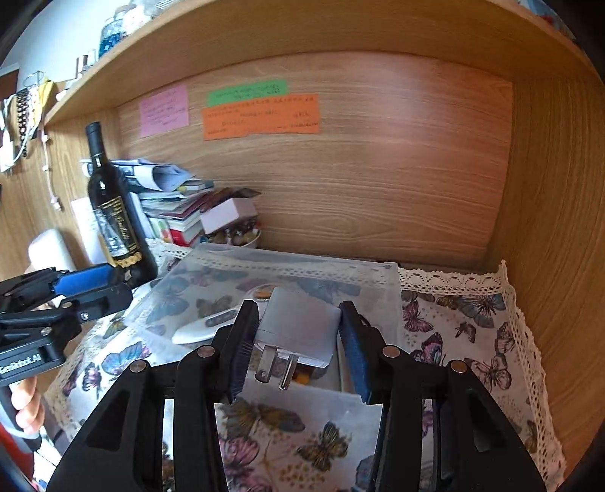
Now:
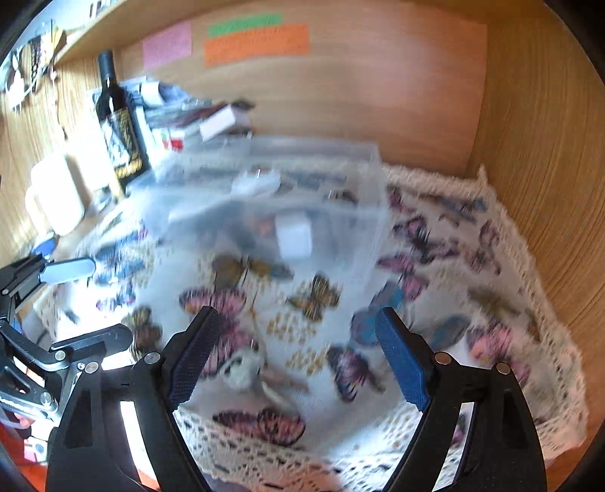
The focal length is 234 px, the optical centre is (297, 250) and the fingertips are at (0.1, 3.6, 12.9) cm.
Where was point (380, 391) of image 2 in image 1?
out of view
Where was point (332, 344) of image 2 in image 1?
[338, 489]
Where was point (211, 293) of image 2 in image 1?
[225, 438]
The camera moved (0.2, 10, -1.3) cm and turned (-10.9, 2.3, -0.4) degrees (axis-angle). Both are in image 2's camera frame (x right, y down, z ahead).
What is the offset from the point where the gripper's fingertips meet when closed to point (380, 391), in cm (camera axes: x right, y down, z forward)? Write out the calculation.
In image 1: out of view, so can't triangulate
Depth ≈ 12.5 cm
Right of the camera ≈ 5.4 cm
Down from the camera ≈ 9.2 cm
From the fingertips = (right, down, depth) − fingertips = (5.4, 9.2, 12.5) − (0.1, 3.6, 12.9) = (5.3, 5.6, -0.4) cm
Is that point where the fingertips would close? no
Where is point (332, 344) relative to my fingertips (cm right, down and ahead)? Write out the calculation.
In image 1: (338, 489)
Lens distortion: too large to triangulate
Depth ≈ 15.9 cm
Right of the camera ≈ 2.5 cm
Down from the camera ≈ 6.8 cm
From the fingertips = (right, down, depth) − fingertips = (2.5, 6.8, 15.9) − (0.1, 3.6, 12.9) = (2.4, 3.2, 3.0) cm
Is that point where the fingertips would close? no
